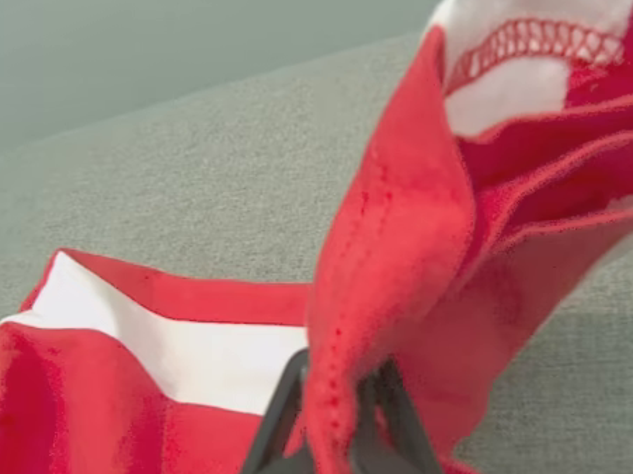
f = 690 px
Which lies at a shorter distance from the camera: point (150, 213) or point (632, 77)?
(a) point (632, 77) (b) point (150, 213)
(a) point (632, 77)
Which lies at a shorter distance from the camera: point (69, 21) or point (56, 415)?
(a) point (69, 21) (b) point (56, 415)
(b) point (56, 415)
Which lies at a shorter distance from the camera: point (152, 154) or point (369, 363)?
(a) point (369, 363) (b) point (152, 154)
(a) point (369, 363)
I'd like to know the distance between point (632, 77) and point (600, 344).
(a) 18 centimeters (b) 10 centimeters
(b) 10 centimeters
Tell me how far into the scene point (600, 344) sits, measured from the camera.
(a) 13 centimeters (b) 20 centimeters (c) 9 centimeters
(b) 20 centimeters
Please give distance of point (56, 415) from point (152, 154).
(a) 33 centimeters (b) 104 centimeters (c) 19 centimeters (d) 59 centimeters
(c) 19 centimeters
